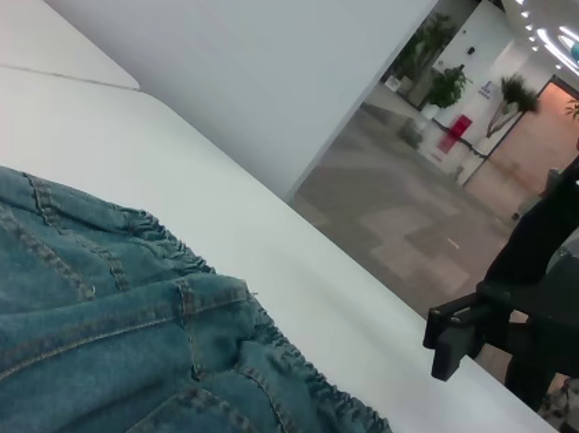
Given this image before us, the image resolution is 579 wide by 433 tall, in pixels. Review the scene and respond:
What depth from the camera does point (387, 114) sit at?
553.3cm

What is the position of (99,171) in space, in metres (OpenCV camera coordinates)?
(-0.143, -0.034, 0.628)

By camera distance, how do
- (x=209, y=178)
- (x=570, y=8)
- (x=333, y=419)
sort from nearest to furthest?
(x=333, y=419) → (x=209, y=178) → (x=570, y=8)

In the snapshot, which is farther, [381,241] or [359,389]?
[381,241]

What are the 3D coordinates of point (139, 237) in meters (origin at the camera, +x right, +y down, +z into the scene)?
(-0.096, 0.013, 0.531)

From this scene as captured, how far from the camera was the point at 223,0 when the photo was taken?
36.54 inches

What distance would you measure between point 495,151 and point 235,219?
193.51 inches

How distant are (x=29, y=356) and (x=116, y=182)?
0.313m

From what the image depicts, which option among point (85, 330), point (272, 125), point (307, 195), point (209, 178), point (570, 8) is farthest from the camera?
point (570, 8)

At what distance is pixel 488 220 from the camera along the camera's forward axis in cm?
551.2

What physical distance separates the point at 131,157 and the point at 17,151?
0.151 m

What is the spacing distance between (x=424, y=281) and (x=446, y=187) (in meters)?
2.418

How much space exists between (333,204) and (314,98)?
2517 mm

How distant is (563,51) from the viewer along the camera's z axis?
532.6 cm

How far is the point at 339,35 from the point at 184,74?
0.182 metres

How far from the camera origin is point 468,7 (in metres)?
5.396

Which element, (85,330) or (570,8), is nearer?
(85,330)

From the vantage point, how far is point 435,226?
4330 millimetres

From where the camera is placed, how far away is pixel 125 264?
48.2 cm

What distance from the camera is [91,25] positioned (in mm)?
978

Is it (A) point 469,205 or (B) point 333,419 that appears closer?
(B) point 333,419

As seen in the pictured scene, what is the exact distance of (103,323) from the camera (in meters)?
0.385

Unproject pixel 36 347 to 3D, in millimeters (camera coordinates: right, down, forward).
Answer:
(-102, 53, 336)
